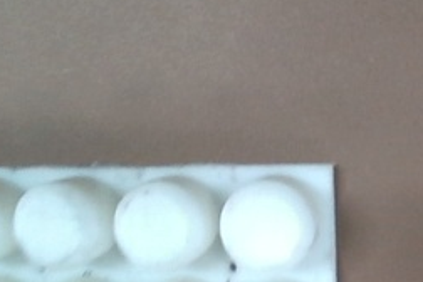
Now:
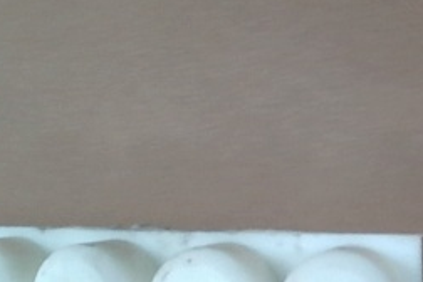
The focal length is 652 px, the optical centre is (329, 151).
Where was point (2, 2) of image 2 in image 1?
out of view
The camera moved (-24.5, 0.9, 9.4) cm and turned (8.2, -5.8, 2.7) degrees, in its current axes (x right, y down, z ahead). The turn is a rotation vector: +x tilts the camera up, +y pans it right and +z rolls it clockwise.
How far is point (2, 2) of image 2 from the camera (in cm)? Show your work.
In image 1: out of view, so can't triangulate
Depth by eye ≈ 19.1 cm
